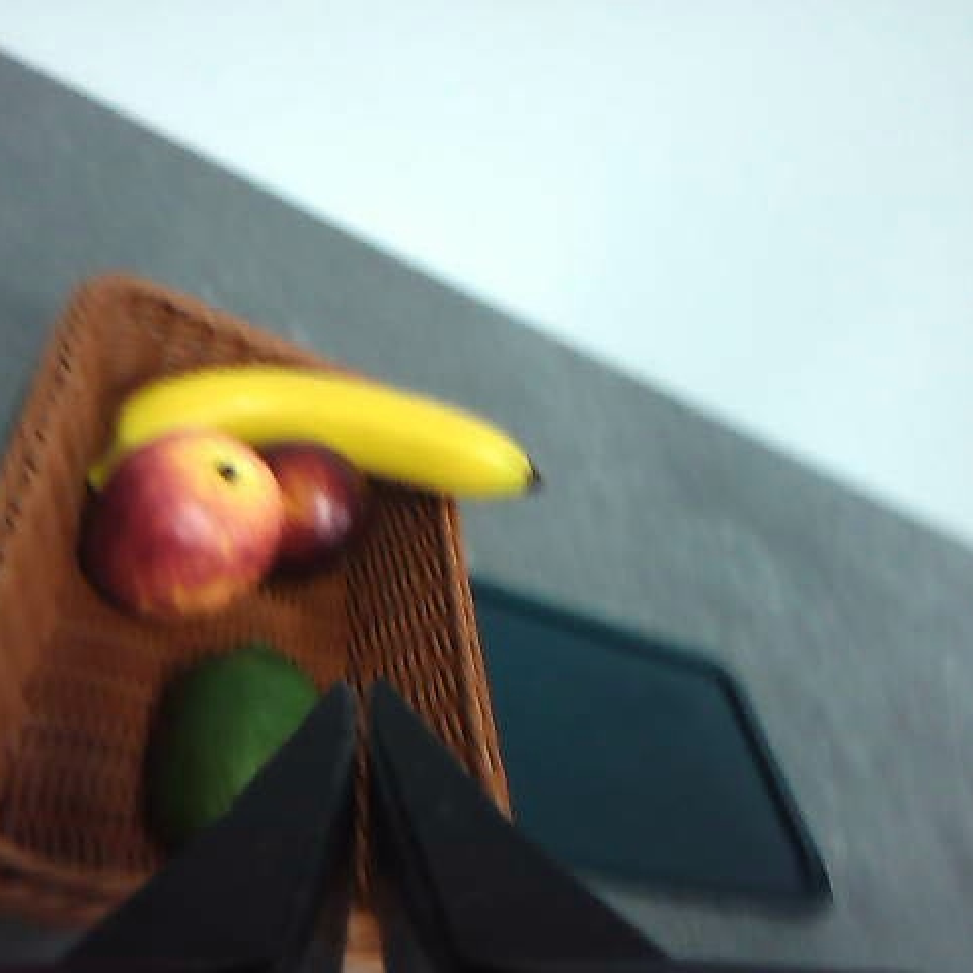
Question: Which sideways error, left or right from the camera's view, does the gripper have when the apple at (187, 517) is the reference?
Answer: right

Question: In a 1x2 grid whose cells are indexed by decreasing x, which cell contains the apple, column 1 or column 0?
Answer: column 1

